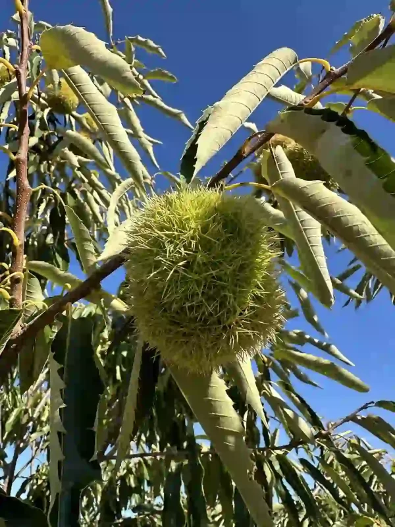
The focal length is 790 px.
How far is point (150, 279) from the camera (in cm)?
37.3
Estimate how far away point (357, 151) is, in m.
0.32
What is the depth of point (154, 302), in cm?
37.8
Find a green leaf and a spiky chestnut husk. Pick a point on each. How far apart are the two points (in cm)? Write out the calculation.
Green leaf: at (302, 231), depth ≈ 42.9 cm
Spiky chestnut husk: at (203, 277), depth ≈ 36.6 cm
Difference in the image plane ≈ 5.9 cm
Depth difference = 42.9 − 36.6 = 6.3 cm
Distance = √(difference in the image plane² + depth difference²) = √(5.9² + 6.3²) = 8.6 cm
